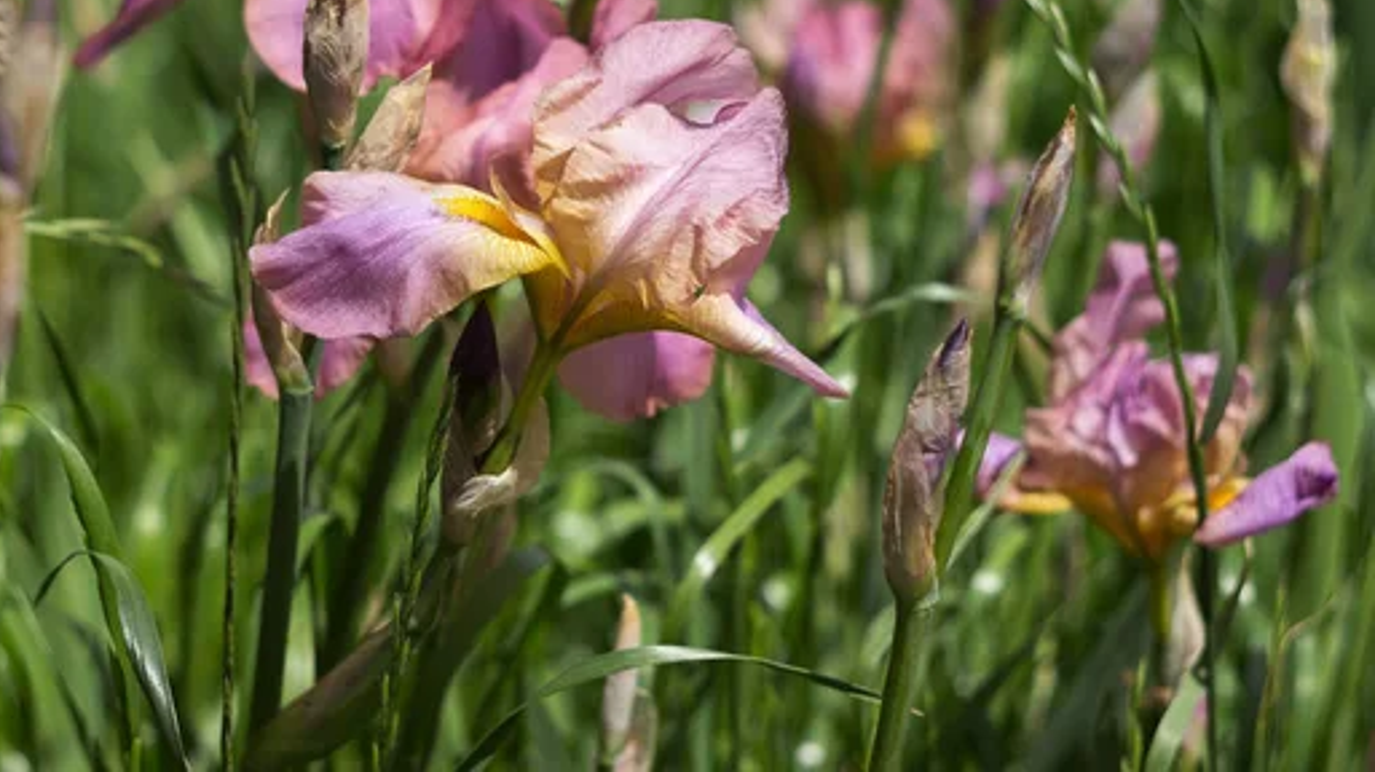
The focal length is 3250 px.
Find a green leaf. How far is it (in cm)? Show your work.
Pixel: (730, 540)
Edge pixels: (666, 631), (797, 459)
Apparent size = sqrt((797 - 666)^2 + (631 - 459)^2) = 216 px
Actual size ≈ 5.0 cm
Distance = focal length * actual size / apparent size = 3250 * 5.0 / 216 = 75.2 cm
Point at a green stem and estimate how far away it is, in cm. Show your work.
Pixel: (282, 550)
Edge pixels: (250, 741), (317, 344)
Apparent size = sqrt((317 - 250)^2 + (741 - 344)^2) = 403 px
Actual size ≈ 8.0 cm
Distance = focal length * actual size / apparent size = 3250 * 8.0 / 403 = 64.5 cm
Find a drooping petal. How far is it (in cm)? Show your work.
Pixel: (389, 255)
Edge pixels: (253, 272), (550, 245)
Apparent size = sqrt((550 - 253)^2 + (272 - 245)^2) = 298 px
Actual size ≈ 5.6 cm
Distance = focal length * actual size / apparent size = 3250 * 5.6 / 298 = 61.1 cm
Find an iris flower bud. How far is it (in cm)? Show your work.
Pixel: (923, 467)
Edge pixels: (899, 596), (958, 323)
Apparent size = sqrt((958 - 899)^2 + (596 - 323)^2) = 279 px
Actual size ≈ 5.2 cm
Distance = focal length * actual size / apparent size = 3250 * 5.2 / 279 = 60.6 cm
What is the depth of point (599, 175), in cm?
62.0
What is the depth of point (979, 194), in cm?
95.3
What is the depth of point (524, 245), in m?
0.622
